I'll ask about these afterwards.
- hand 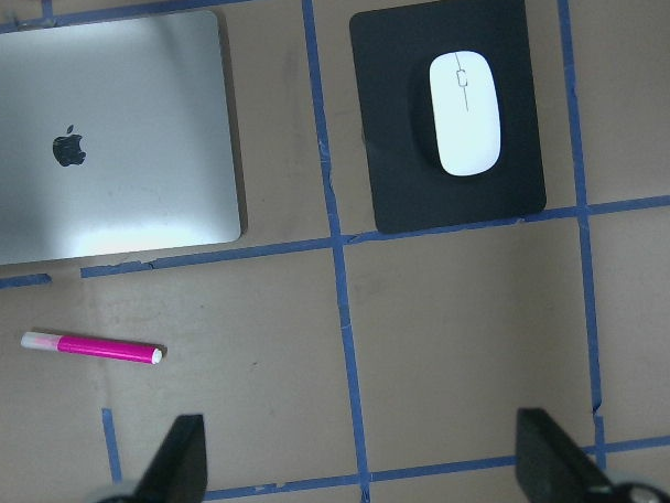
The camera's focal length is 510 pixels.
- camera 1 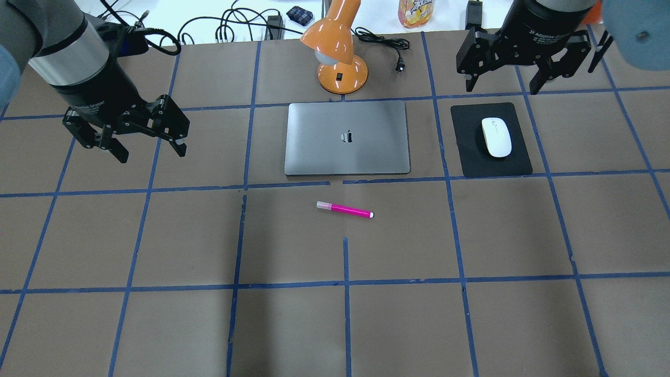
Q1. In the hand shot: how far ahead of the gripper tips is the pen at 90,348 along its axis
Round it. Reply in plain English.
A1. Roughly 13 inches.

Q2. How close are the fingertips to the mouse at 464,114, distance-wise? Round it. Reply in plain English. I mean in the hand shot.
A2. roughly 14 inches

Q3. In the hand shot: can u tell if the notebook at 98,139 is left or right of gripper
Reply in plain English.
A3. Left, I think.

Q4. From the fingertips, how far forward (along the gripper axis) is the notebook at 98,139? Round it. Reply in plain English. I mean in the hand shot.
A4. I'd say 13 inches.

